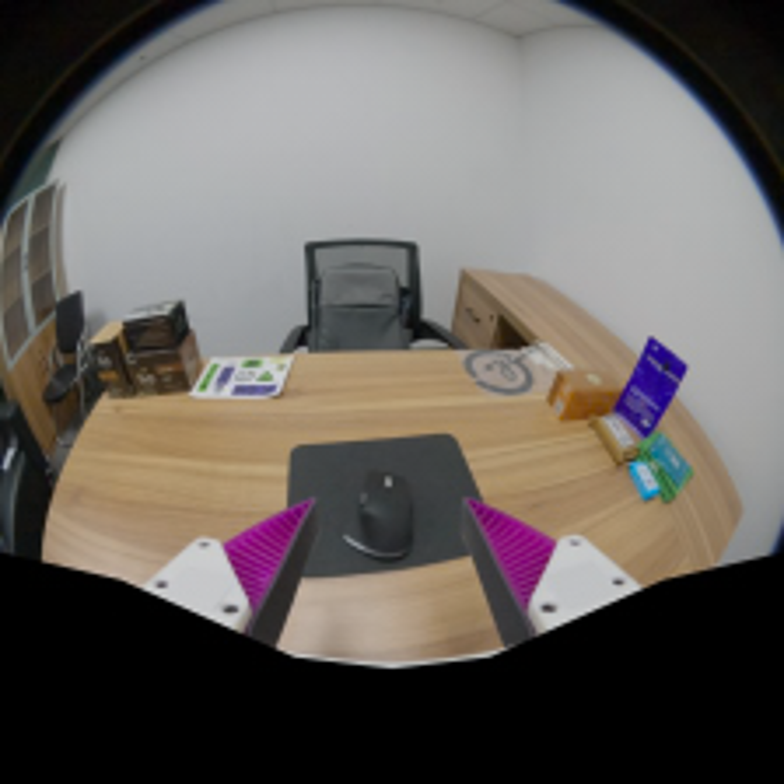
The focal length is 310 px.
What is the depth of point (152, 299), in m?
1.433
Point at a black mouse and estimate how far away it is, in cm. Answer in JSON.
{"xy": [383, 526], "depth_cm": 32.2}
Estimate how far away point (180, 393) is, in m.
0.506
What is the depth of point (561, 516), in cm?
36.4
